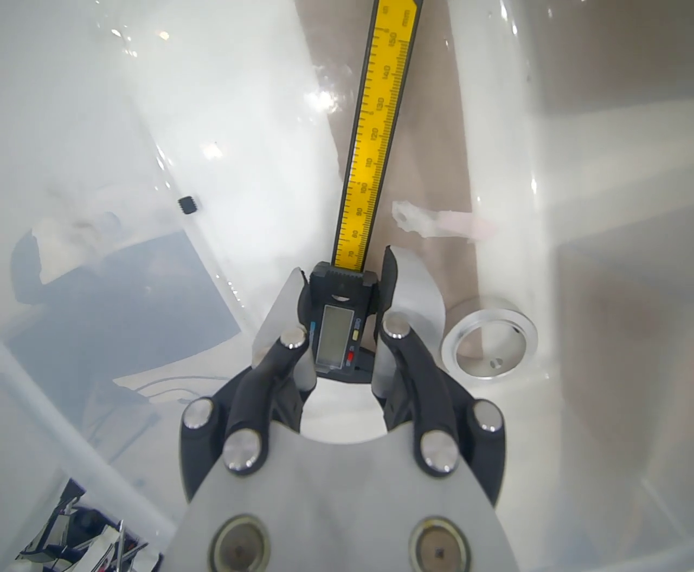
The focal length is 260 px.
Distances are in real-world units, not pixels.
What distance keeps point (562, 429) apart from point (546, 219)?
15.5 cm

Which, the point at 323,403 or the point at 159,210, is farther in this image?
the point at 323,403

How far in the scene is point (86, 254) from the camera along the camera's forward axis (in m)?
0.152

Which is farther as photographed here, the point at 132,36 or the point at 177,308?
the point at 177,308

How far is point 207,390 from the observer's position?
0.188 m

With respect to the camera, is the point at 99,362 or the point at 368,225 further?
the point at 99,362

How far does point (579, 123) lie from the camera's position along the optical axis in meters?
0.105

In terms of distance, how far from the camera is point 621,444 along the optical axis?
11.1 centimetres

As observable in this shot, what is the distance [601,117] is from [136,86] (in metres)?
0.213

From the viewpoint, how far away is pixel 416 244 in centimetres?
13.2

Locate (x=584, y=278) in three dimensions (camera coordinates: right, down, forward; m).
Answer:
(0.116, 0.001, 0.123)

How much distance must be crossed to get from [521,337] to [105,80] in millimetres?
248

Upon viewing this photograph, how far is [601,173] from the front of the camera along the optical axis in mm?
112

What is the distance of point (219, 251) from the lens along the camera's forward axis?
144 mm

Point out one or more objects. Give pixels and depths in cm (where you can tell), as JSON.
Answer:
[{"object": "metal ring", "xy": [488, 344]}, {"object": "caliper", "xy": [374, 135], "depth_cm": 9.4}]

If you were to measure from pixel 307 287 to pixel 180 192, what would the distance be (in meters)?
0.088

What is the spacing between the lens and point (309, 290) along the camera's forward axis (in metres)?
0.114

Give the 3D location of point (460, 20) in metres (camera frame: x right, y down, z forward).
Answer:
(0.044, -0.101, 0.096)
